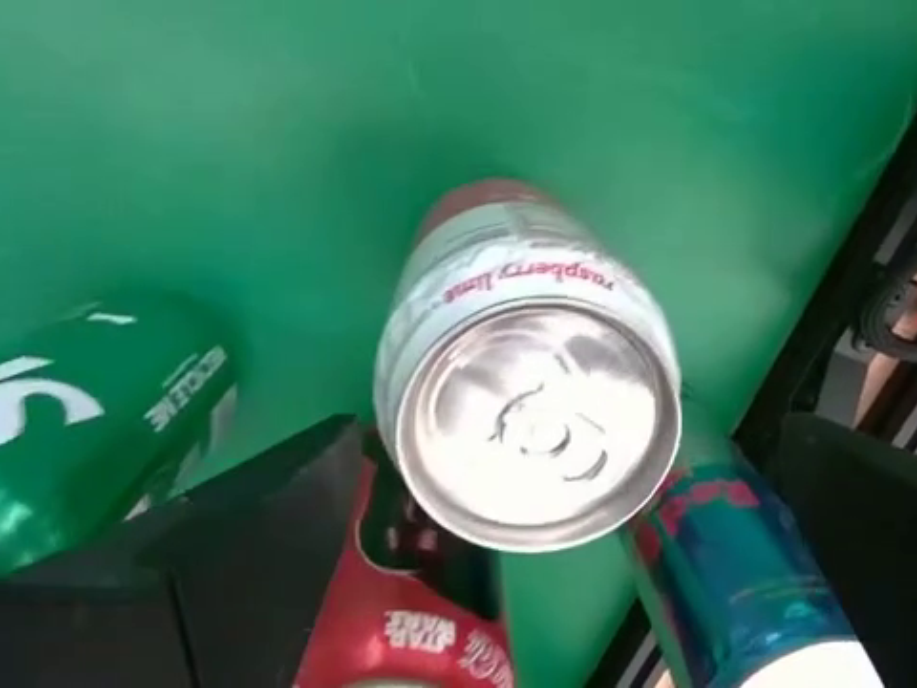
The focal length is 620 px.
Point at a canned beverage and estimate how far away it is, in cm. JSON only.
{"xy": [526, 390], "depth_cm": 11.4}
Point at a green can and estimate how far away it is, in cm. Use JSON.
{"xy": [67, 427], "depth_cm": 14.1}
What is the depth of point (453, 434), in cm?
11.7
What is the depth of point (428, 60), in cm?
20.2
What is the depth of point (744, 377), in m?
0.258
